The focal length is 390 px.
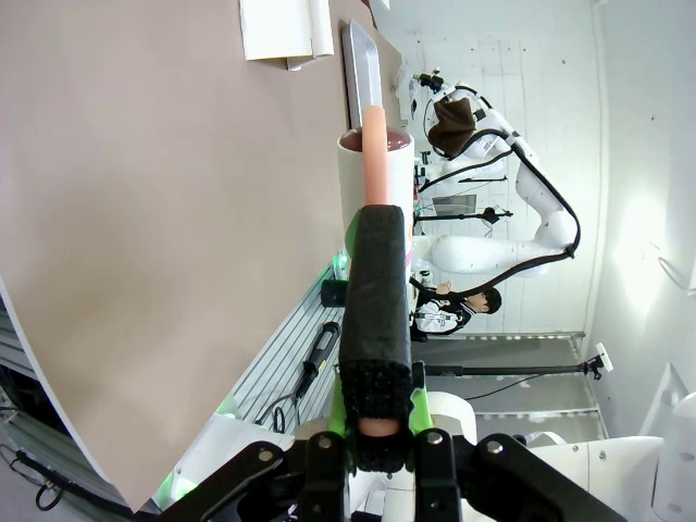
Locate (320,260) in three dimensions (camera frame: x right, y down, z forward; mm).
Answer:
(-47, -11, 656)

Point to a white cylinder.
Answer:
[353,179]

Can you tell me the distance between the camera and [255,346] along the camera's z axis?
1.448 ft

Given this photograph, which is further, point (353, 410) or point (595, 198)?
point (595, 198)

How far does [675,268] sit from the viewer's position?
2023mm

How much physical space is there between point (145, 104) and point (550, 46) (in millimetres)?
3879

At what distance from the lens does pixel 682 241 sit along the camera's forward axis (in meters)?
1.928

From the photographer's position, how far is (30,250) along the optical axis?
17.9cm

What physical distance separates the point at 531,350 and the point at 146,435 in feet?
14.456

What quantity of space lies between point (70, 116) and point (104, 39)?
0.229 feet

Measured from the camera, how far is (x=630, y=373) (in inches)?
103.64

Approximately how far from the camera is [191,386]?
32.8cm

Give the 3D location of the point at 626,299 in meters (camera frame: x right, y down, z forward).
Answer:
(2.414, 0.284, 2.820)

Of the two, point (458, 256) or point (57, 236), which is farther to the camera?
point (458, 256)

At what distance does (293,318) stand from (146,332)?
2.040 feet

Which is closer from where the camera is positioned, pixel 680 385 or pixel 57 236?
pixel 57 236

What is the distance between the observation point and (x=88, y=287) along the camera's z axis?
0.224 metres

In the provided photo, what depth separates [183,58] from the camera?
0.305 meters
